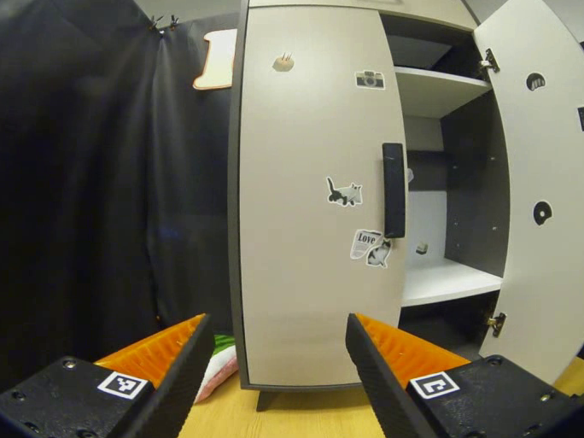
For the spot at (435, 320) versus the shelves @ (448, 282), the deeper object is the spot at (435, 320).
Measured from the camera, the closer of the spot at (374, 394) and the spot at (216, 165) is the spot at (374, 394).
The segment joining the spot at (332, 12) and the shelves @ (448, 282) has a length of 62.1cm.
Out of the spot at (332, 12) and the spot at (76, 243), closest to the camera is the spot at (332, 12).
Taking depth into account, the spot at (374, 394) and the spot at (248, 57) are 46.6cm apart.
